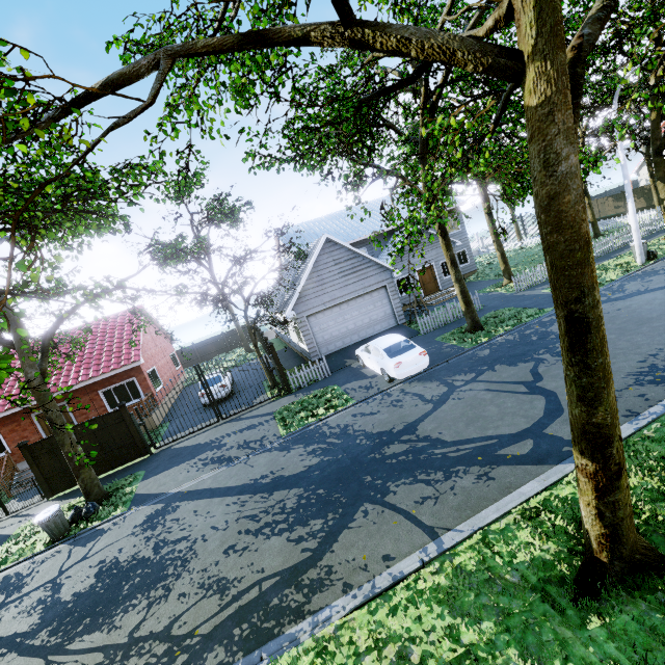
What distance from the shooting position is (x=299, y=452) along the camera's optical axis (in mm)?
10492

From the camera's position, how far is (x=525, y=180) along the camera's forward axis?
10.9 metres

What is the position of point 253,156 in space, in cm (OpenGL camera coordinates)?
(-222, 491, -927)

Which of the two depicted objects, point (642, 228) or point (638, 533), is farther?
point (642, 228)

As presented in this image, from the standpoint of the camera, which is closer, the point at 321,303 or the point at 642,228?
the point at 321,303

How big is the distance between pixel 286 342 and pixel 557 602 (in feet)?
83.5

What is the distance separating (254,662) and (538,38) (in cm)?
852

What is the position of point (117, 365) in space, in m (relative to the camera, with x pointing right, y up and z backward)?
(-11.99, -1.83, -18.58)

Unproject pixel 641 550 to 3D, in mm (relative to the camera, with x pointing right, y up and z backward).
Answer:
(3918, -2759, -4215)

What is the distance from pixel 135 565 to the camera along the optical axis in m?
7.97

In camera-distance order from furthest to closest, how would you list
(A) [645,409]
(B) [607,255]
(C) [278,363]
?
(B) [607,255] > (C) [278,363] > (A) [645,409]

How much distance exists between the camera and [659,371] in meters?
8.13

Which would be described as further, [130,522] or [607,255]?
[607,255]

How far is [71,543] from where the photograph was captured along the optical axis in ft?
33.0

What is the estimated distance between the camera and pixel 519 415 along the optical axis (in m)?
8.41

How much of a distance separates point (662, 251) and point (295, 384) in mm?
20423

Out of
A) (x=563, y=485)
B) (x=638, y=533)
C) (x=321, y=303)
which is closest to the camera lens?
(x=638, y=533)

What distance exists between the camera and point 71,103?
181 inches

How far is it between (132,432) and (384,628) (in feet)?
43.9

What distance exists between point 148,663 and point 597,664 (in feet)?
21.3

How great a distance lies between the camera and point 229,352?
37344 mm

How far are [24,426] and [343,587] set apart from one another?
68.5 feet

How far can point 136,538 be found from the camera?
29.7 feet
